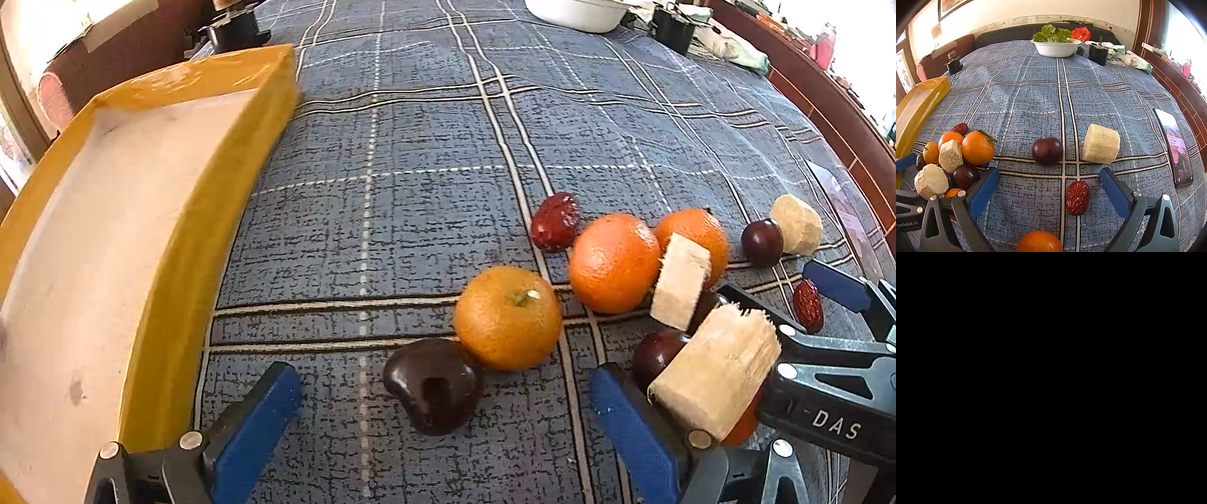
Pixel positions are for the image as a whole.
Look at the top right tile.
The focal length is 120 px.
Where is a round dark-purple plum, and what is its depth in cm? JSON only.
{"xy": [1047, 151], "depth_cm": 10.5}
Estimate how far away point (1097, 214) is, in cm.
8.6
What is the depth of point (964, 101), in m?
0.184
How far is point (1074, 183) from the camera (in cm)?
9.4
